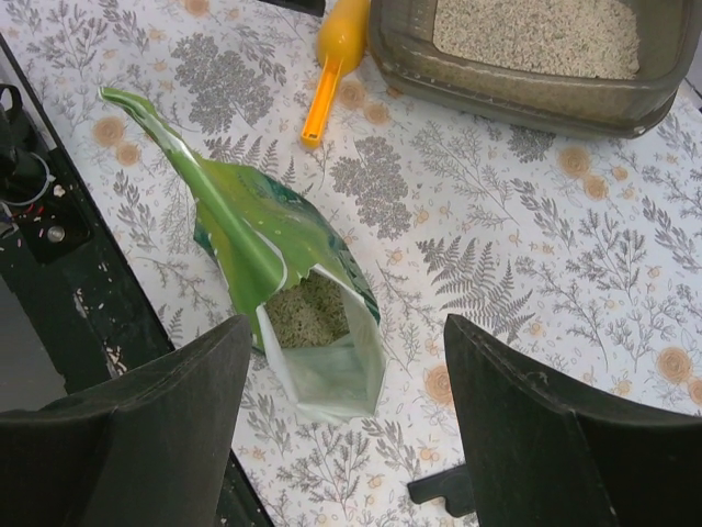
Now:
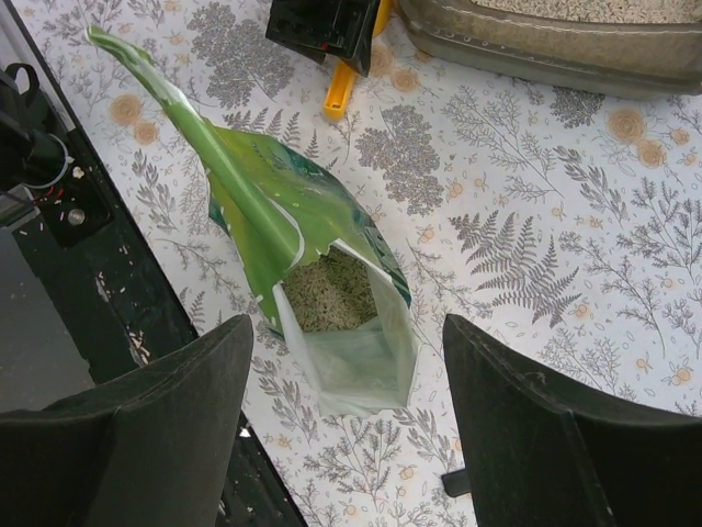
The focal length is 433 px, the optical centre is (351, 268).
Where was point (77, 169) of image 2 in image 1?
[58, 188]
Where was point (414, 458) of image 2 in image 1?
[381, 467]
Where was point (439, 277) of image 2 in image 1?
[406, 297]
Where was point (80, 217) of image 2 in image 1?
[60, 235]
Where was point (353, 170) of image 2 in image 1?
[328, 196]
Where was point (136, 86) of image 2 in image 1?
[120, 111]
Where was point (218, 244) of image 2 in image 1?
[197, 263]
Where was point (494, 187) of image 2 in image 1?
[457, 214]
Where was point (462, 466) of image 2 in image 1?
[427, 473]
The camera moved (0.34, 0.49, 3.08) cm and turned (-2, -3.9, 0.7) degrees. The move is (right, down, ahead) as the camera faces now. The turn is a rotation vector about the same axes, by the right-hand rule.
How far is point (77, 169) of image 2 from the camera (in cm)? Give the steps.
Same point in image 1: (58, 188)
Lens distortion: small
Corrected for the turn = (58, 188) rotated by (2, 3.9, -0.7) degrees = (96, 179)
Disparity in x = 96 − 77 = 19 px
Pixels from centre = 96 − 351 = -255 px
Depth = (focal length × move right − pixels from centre × move ahead) ÷ disparity = (433 × 0.34 − (-255) × 3.08) ÷ 19 = (147.22 − (-785.4)) ÷ 19 = 932.62 ÷ 19 = 49.1 cm
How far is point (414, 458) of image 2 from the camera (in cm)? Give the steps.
Same point in image 1: (381, 467)
Lens distortion: small
Corrected for the turn = (381, 467) rotated by (2, 3.9, -0.7) degrees = (412, 450)
Disparity in y = 450 − 458 = -8 px, too small to triangulate
Estimated depth ≈ 43.8 cm
